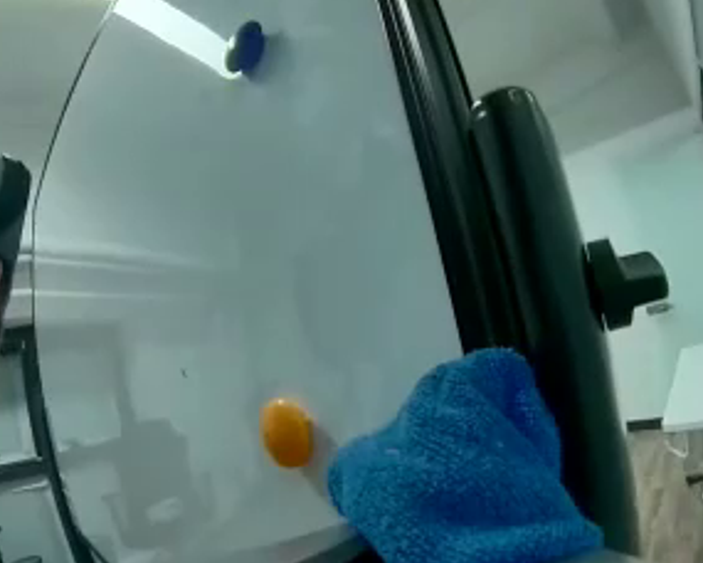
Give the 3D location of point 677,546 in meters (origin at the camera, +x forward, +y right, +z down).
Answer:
(0.858, 1.232, 1.005)

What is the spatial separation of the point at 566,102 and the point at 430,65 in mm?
3217

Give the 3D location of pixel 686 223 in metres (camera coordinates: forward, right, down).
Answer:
(1.836, 2.135, -0.469)

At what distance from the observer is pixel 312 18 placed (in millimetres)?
165

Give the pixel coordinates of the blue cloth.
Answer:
[462,470]

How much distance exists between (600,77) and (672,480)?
282.6 cm

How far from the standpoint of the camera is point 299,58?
0.168 m

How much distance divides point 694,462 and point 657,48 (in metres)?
2.814

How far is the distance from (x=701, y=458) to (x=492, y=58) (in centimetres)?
296.6

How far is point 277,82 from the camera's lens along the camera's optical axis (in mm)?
179

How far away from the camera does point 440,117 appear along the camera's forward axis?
119mm

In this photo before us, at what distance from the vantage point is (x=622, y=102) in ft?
7.226

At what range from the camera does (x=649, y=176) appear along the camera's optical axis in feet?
6.704

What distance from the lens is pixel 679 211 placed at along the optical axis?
1.878 m

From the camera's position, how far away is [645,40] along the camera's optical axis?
201.7 cm
